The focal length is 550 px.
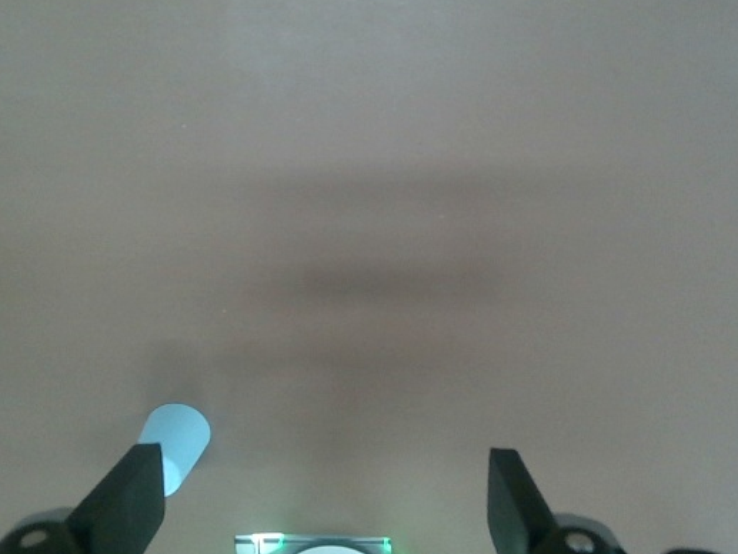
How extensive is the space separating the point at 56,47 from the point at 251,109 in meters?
0.19

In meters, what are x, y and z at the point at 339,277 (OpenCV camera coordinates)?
(-0.032, 0.000, 0.592)

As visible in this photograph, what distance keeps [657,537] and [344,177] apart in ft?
2.01

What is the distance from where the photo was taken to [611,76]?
523 mm

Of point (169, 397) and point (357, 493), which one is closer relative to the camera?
point (169, 397)

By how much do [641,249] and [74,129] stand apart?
1.947 feet

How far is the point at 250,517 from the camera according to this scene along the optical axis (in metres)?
0.70

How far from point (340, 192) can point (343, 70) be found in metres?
0.12

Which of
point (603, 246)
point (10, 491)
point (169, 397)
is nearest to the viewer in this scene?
point (603, 246)

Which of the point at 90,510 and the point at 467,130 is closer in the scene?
the point at 90,510

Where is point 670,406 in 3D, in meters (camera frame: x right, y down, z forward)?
(0.354, 0.152, 0.651)

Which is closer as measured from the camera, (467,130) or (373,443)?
(467,130)

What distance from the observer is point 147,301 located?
600 millimetres

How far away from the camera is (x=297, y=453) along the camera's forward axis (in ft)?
2.20

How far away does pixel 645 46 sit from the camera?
1.687 ft

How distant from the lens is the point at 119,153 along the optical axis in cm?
54.5

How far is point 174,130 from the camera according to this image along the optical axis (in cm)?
53.8

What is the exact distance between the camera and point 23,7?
1.634 feet

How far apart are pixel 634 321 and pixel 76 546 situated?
0.62 metres

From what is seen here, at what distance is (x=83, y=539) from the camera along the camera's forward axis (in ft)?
0.37

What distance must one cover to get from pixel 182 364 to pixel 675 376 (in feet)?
1.85

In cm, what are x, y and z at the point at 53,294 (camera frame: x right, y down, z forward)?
(-34.3, 1.9, 59.7)

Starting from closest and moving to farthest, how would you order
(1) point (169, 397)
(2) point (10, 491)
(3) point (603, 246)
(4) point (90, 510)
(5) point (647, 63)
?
(4) point (90, 510)
(5) point (647, 63)
(3) point (603, 246)
(1) point (169, 397)
(2) point (10, 491)
